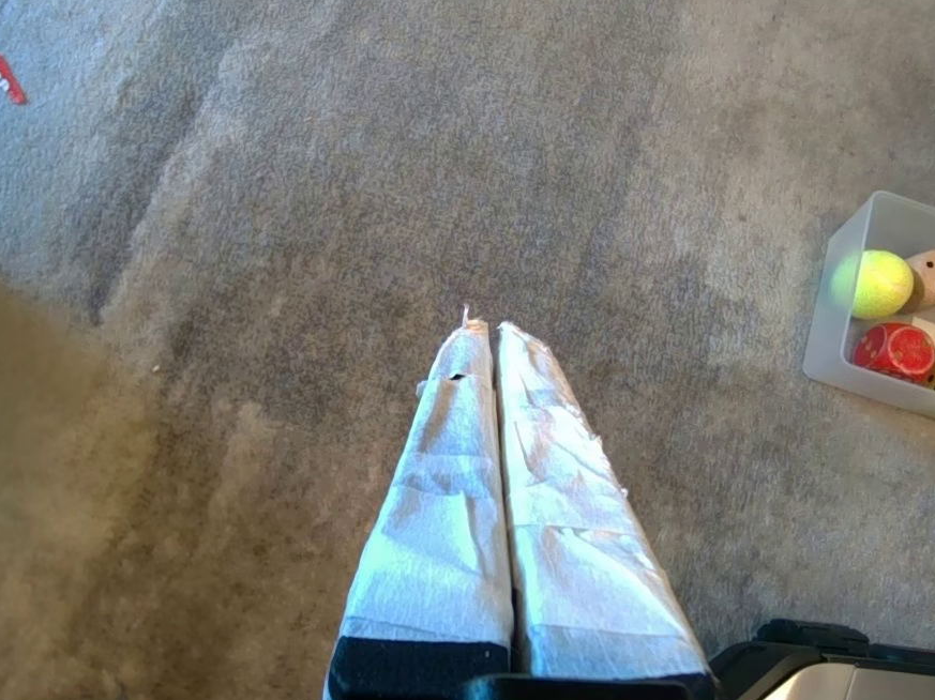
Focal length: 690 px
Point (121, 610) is 0.0 centimeters above the floor.
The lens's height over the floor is 64.5 centimeters.
